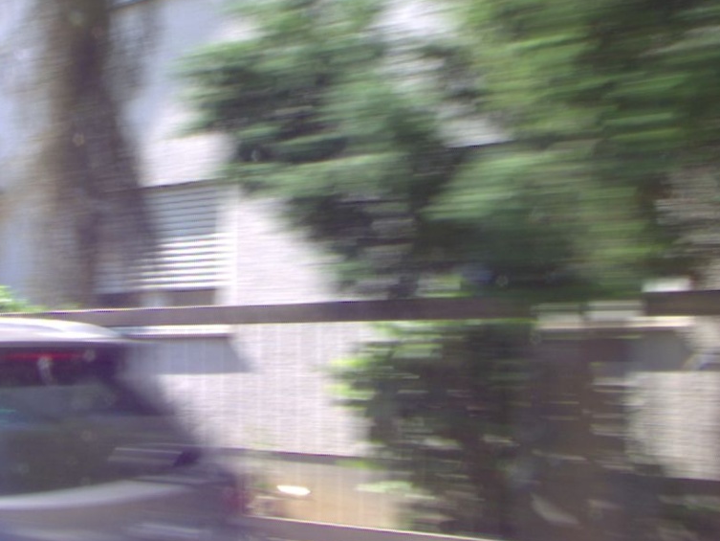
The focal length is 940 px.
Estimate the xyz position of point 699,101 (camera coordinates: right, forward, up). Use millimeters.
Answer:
(1137, 3570, 543)

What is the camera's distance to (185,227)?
804 cm

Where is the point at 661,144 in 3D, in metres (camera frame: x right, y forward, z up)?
(1.02, 3.59, 0.41)

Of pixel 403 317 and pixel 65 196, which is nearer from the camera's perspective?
pixel 403 317

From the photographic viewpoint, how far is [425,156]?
4.36 meters

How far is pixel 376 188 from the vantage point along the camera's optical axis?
14.4 ft

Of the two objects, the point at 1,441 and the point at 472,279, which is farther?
the point at 472,279

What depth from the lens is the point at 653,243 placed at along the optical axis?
4.22 metres

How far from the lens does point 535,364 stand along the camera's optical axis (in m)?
5.55

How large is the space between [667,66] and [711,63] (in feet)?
0.64

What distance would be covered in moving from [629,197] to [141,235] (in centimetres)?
341

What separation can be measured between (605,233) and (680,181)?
2.21 feet

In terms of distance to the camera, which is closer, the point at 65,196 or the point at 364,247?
the point at 364,247

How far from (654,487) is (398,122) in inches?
73.8

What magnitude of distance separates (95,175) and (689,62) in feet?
12.8

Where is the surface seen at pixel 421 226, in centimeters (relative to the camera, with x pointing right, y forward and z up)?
(27, 454, 19)

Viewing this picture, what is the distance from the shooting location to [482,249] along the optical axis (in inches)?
169

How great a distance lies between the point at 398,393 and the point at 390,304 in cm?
129

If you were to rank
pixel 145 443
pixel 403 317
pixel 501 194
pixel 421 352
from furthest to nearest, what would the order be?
pixel 421 352 → pixel 403 317 → pixel 501 194 → pixel 145 443

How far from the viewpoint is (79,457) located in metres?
2.31

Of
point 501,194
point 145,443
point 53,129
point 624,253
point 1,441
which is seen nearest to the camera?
point 1,441

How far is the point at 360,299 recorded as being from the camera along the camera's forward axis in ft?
14.7

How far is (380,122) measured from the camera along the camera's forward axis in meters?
4.02
